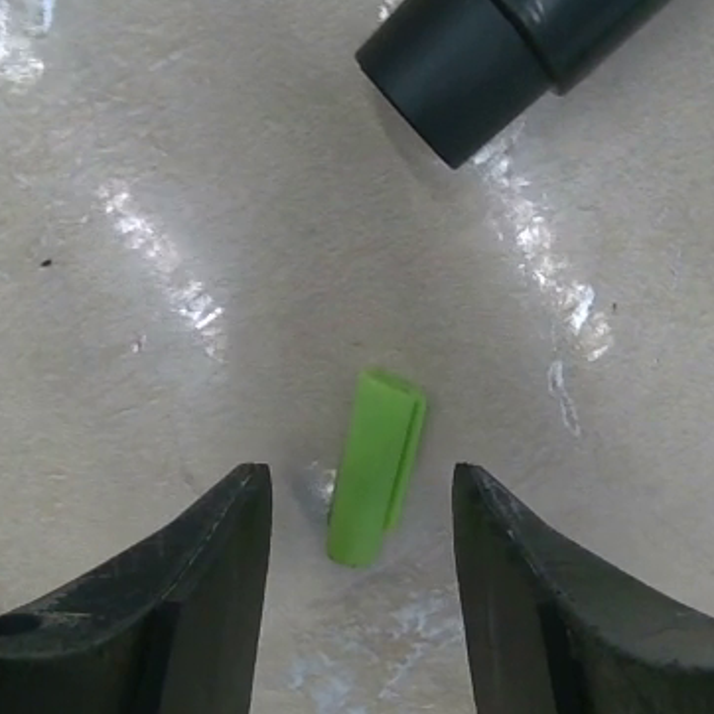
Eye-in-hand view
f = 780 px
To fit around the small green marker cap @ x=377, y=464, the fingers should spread 1.4 cm.
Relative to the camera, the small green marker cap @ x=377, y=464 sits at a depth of 15.6 cm.
